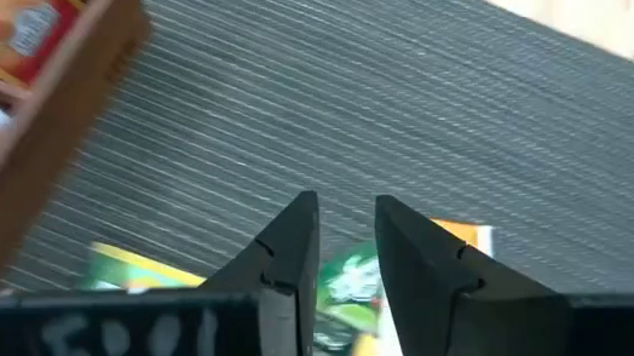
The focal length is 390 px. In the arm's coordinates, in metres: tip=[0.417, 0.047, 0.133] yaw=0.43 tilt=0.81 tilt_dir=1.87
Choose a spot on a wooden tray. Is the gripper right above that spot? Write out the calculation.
Wooden tray: pixel (53, 109)
Going straight down, the gripper lands at: (308, 269)
Offset right in the picture ≈ -0.131 m
Offset up in the picture ≈ 0.069 m
Picture right, in the arm's axes = (cos(yaw), sin(yaw)) = (cos(0.43), sin(0.43)) = (0.909, 0.417)
Picture up, in the arm's axes = (-sin(yaw), cos(yaw)) = (-0.417, 0.909)
Move = offset right × picture right + offset up × picture up = -0.131 × (0.909, 0.417) + 0.069 × (-0.417, 0.909) = (-0.148, 0.008) m
Target = tip + move = (0.417, 0.047) + (-0.148, 0.008) = (0.269, 0.055) m
Length of the move = √((-0.148)² + 0.008²) = 0.148 m
Lined up (within 0.02 m)? 0.148 ≥ 0.02, so no
